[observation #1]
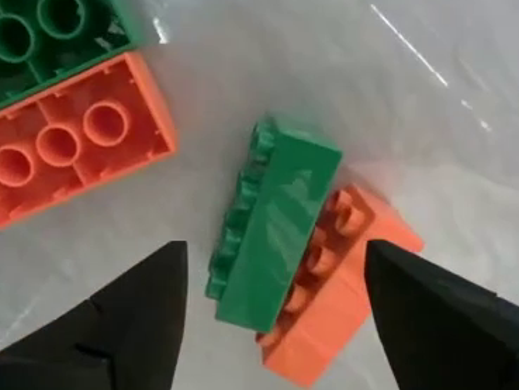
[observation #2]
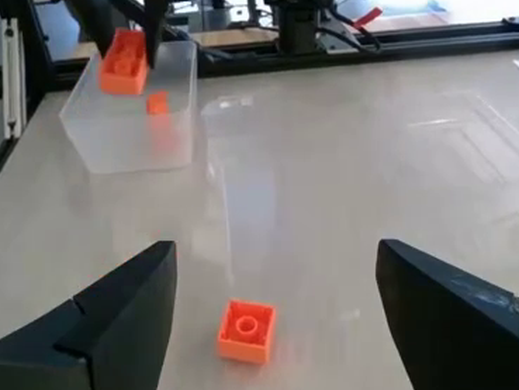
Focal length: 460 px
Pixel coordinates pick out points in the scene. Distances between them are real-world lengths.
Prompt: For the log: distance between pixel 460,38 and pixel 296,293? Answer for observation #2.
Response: 0.510 metres

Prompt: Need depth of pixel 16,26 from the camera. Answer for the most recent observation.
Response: 0.559 metres

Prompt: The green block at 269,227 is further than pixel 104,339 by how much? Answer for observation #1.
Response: 0.070 metres

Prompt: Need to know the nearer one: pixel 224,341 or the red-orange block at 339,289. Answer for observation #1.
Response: the red-orange block at 339,289

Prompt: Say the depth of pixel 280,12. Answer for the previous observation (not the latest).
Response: 0.148 metres

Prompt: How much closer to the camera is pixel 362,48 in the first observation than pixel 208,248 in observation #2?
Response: 0.227 metres

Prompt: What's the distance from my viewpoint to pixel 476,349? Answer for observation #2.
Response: 0.077 metres

